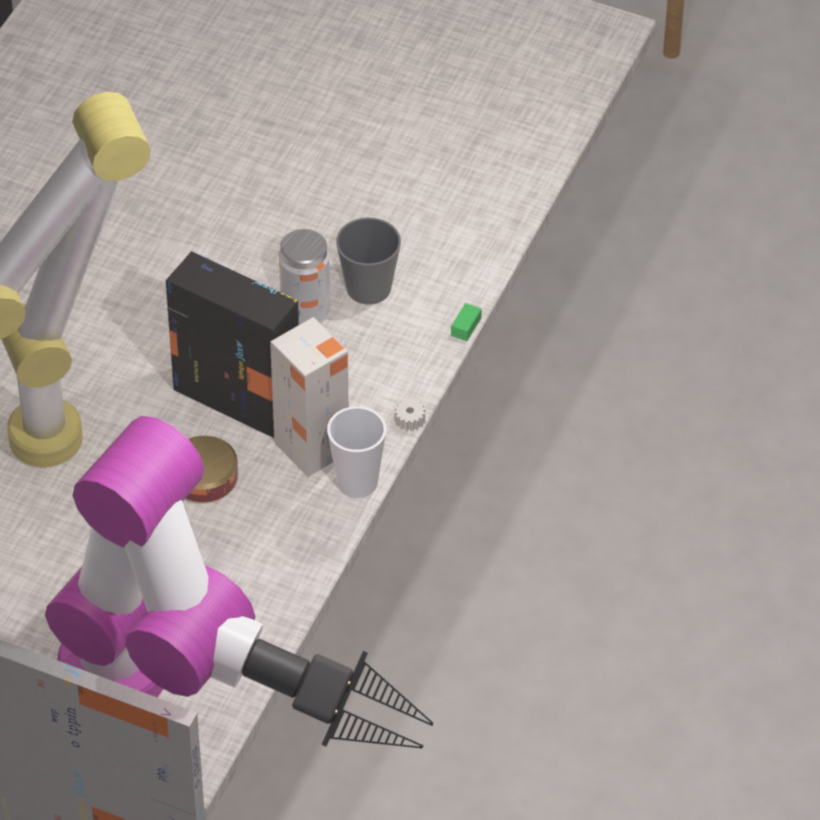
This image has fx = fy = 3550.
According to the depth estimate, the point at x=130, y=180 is 15.4 feet from the camera.
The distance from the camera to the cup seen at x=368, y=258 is 15.0 feet.
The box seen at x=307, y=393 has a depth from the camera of 13.9 feet.
